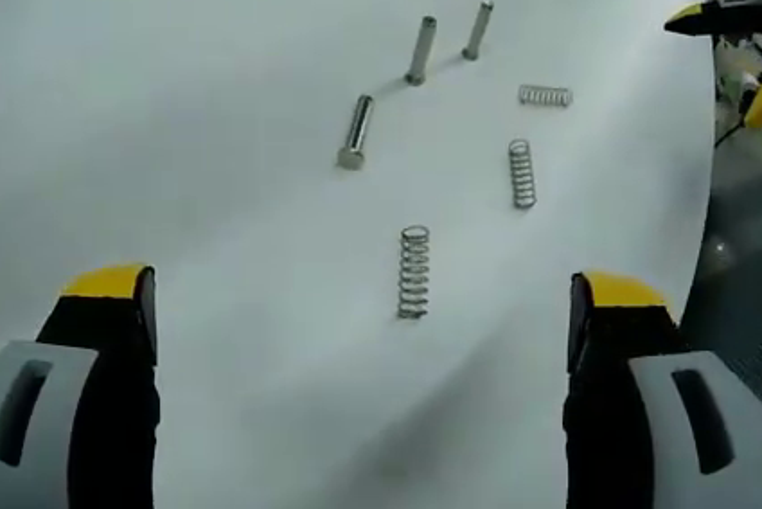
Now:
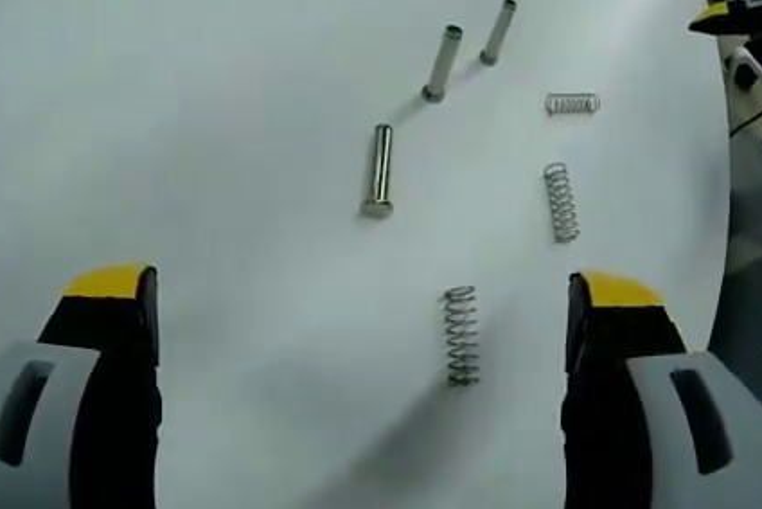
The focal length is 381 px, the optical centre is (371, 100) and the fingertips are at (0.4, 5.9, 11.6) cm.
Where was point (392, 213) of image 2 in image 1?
[364, 165]
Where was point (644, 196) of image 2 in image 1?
[610, 183]
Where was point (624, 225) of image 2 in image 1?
[586, 204]
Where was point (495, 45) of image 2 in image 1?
[475, 43]
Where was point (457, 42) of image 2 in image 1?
[433, 31]
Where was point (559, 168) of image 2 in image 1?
[522, 144]
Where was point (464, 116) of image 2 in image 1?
[442, 100]
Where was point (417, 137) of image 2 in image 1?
[396, 112]
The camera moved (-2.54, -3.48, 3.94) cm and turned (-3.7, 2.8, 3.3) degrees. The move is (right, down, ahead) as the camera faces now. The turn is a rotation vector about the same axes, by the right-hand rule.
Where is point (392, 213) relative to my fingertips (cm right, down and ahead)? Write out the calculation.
Match in image 1: (364, 165)
Lens distortion: small
Without the rotation = (364, 165) rotated by (3.7, -2.8, -3.3) degrees = (349, 141)
Parallax in y = 141 - 213 = -72 px
Pixels from centre = 141 - 100 = 41 px
Depth = (focal length * move down - pixels from centre * move ahead) / parallax = (381 * (-3.48) - 41 * 3.94) / (-72) = (-1325.88 - 161.54) / (-72) = -1487.42 / (-72) = 20.7 cm
Right of the camera ~ 1.2 cm
Down from the camera ~ 6.3 cm
Offset = (right, down, depth) - fingertips = (1.2, 6.3, 20.7) - (0.4, 5.9, 11.6) = (0.8, 0.4, 9.1) cm
Between the fingers? no
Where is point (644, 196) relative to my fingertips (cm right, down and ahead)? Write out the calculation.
Match in image 1: (610, 183)
Lens distortion: too large to triangulate
Estimated depth ~ 23.1 cm
Right of the camera ~ 21.0 cm
Down from the camera ~ 7.4 cm
Offset = (right, down, depth) - fingertips = (21.0, 7.4, 23.1) - (0.4, 5.9, 11.6) = (20.6, 1.5, 11.5) cm
Between the fingers? no
